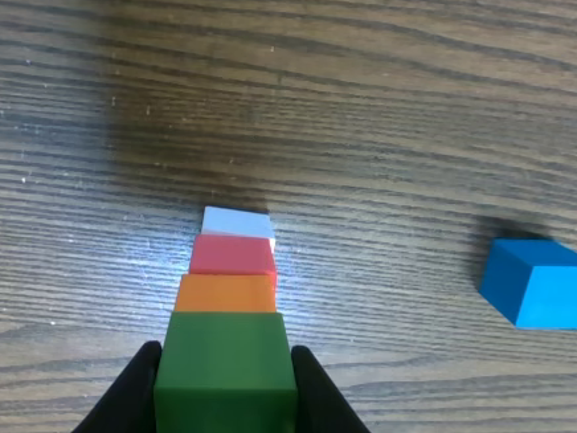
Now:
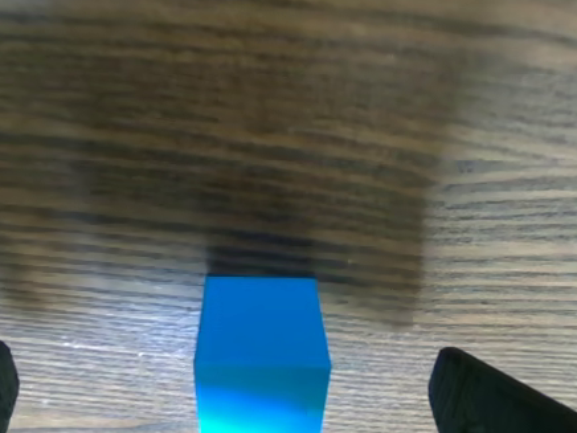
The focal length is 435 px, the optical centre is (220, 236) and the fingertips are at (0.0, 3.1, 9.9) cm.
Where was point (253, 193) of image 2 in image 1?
[534, 187]
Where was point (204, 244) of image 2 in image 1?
[499, 217]
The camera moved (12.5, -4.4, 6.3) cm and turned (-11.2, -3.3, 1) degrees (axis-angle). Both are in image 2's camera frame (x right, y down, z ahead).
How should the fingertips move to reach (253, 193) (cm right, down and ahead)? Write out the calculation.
Same point in image 1: (534, 187)
Lens distortion: small
Without the rotation = (534, 187) rotated by (11.2, 3.3, -1) degrees = (588, 87)
Disparity in x = 588 - 253 = 335 px
Pixels from centre = 588 - 220 = 368 px
Depth = (focal length · move right - pixels from centre · move ahead) / disparity = (435 · 12.5 - 368 · 6.3) / 335 = (5437.5 - 2318.4) / 335 = 3119.1 / 335 = 9.3 cm
Right of the camera = (x - centre x) · depth / focal length = (253 - 220) · 9.3 / 435 = 0.7 cm
Down from the camera = (y - centre y) · depth / focal length = (193 - 236) · 9.3 / 435 = -0.9 cm
Offset = (right, down, depth) - fingertips = (0.7, -0.9, 9.3) - (0.0, 3.1, 9.9) = (0.7, -4.0, -0.6) cm
Would the fingertips close on that exact spot? no
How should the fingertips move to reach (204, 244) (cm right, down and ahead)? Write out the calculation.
Same point in image 1: (499, 217)
Lens distortion: small
Without the rotation = (499, 217) rotated by (11.2, 3.3, -1) degrees = (544, 122)
Disparity in x = 544 - 204 = 340 px
Pixels from centre = 544 - 220 = 324 px
Depth = (focal length · move right - pixels from centre · move ahead) / disparity = (435 · 12.5 - 324 · 6.3) / 340 = (5437.5 - 2041.2) / 340 = 3396.3 / 340 = 10.0 cm
Right of the camera = (x - centre x) · depth / focal length = (204 - 220) · 10.0 / 435 = -0.4 cm
Down from the camera = (y - centre y) · depth / focal length = (244 - 236) · 10.0 / 435 = 0.2 cm
Offset = (right, down, depth) - fingertips = (-0.4, 0.2, 10.0) - (0.0, 3.1, 9.9) = (-0.4, -2.9, 0.1) cm
Would the fingertips close on that exact spot? no
